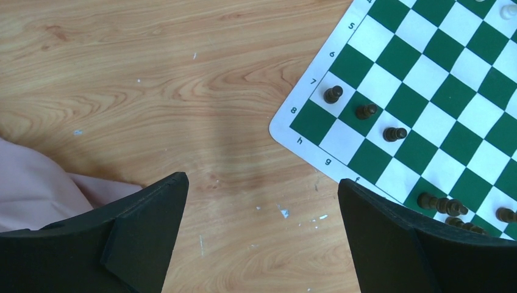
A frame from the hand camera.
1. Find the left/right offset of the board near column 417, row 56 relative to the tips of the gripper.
0.167 m right
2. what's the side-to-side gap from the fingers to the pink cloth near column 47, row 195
0.165 m left
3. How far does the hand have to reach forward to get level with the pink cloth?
0.017 m
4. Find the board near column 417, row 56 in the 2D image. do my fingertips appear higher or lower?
Lower
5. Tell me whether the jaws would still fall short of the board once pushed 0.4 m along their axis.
No
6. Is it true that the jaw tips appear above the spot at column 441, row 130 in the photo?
No
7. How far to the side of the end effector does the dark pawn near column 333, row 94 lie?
0.068 m right
